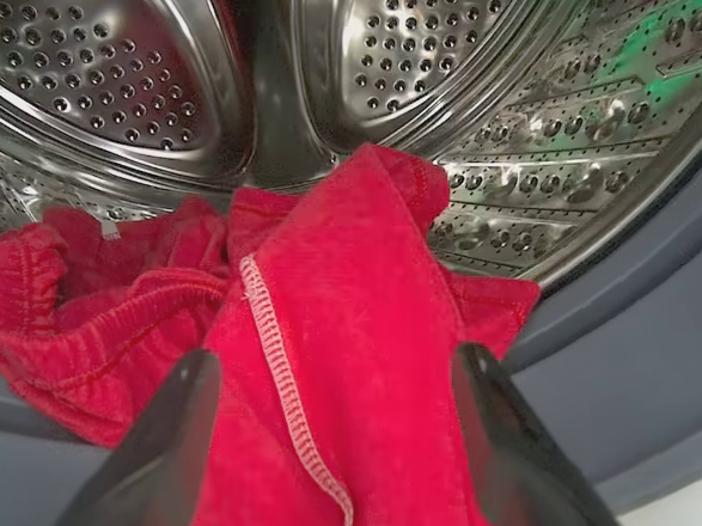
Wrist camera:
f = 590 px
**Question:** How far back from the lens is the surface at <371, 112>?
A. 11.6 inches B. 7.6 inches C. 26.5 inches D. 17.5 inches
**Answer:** D

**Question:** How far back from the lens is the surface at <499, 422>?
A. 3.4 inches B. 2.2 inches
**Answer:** A

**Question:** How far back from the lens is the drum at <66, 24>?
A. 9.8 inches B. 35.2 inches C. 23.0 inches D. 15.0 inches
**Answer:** D

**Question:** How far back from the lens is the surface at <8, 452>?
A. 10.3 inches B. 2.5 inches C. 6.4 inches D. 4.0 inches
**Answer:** C

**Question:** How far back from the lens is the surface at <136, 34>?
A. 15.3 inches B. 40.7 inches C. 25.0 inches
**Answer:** A

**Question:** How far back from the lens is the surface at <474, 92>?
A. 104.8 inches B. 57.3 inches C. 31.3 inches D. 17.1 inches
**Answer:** D

